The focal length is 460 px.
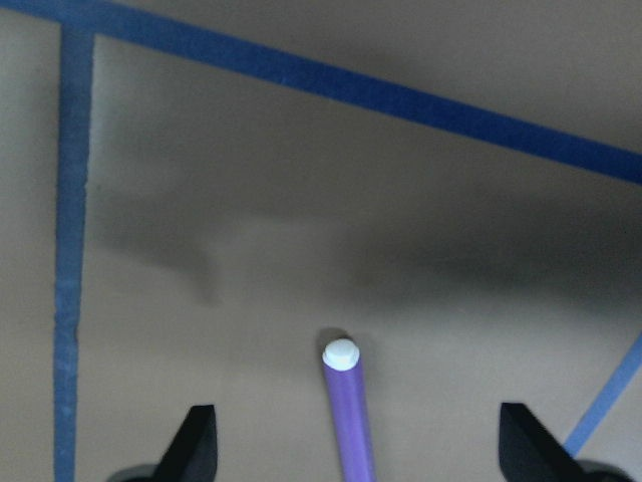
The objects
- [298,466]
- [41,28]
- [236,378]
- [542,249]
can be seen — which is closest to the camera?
[41,28]

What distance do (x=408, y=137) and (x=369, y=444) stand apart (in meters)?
0.14

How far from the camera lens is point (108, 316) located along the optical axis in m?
0.19

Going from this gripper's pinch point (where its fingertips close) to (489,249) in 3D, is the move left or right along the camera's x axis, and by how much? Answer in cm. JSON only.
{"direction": "right", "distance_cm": 5.1}

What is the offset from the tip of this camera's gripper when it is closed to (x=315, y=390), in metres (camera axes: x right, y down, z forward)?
(-0.016, 0.009, 0.048)

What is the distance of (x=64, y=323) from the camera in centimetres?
19.0

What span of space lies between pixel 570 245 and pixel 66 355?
0.21 meters

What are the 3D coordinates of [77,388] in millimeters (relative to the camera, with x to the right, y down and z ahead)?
(-110, 65, 205)

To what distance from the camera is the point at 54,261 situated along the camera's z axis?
178 millimetres

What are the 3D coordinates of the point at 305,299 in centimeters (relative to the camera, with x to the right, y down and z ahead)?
(-0.8, 2.4, 18.7)

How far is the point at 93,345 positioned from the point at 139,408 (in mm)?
38

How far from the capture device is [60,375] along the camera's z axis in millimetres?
201

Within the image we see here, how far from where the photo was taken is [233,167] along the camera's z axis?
0.535ft

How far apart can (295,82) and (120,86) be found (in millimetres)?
57

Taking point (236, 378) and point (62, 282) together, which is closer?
point (62, 282)

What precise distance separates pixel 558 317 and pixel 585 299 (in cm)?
1.3

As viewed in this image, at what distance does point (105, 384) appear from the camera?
20.4 cm

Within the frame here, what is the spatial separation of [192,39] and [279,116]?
0.117ft

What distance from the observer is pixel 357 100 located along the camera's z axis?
0.15 meters

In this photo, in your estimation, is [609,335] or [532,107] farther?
[609,335]

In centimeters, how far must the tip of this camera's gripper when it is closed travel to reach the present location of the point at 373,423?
6.5

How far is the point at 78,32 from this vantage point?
0.14m

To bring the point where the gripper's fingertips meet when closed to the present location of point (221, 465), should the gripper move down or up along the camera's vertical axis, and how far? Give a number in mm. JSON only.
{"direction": "down", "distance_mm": 52}

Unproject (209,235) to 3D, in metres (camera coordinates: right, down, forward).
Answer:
(-0.044, -0.002, 0.174)

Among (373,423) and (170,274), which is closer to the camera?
(170,274)

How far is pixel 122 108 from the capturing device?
0.15 m

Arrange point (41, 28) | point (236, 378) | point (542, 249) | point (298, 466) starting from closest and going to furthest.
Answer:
point (41, 28) → point (542, 249) → point (236, 378) → point (298, 466)
